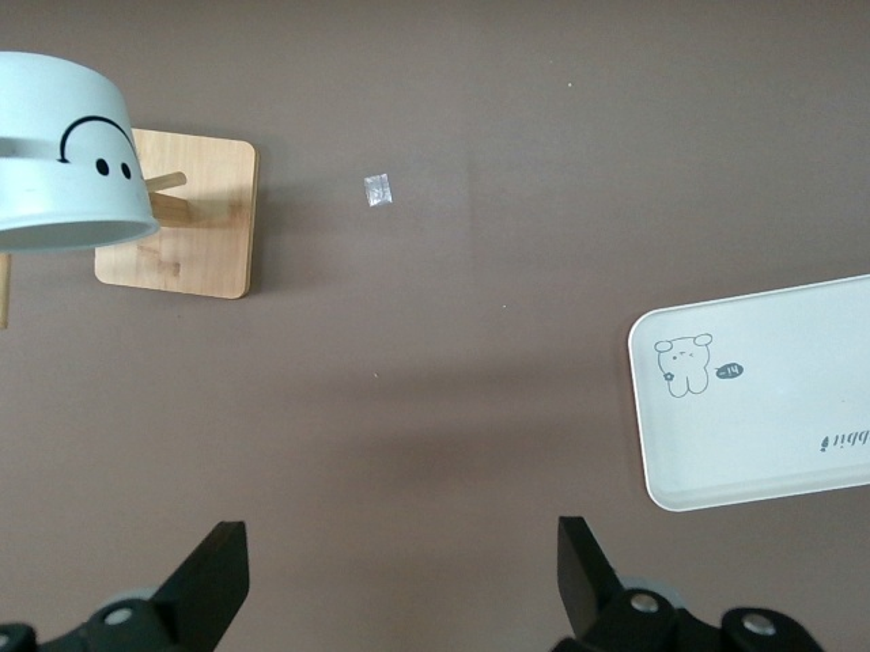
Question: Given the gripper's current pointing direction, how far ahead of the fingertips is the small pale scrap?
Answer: 385 mm

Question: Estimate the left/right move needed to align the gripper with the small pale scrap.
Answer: left by 52 mm

